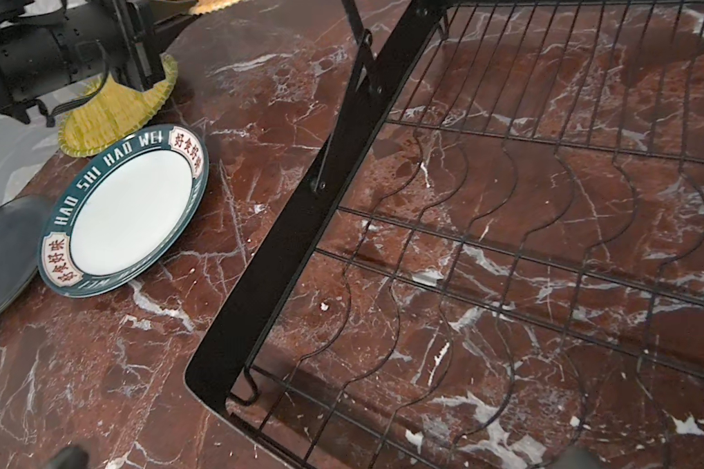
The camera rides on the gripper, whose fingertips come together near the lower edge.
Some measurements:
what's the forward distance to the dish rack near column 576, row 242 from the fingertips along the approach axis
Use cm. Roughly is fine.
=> The dish rack lies ahead of the gripper tips, along the gripper axis, by 21 centimetres.
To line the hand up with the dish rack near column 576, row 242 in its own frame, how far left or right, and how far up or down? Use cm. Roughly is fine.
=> The in-plane displacement from the gripper axis to the dish rack near column 576, row 242 amounts to 17 centimetres right and 7 centimetres down.
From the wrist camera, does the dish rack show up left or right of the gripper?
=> Relative to the end effector, the dish rack falls on the right.
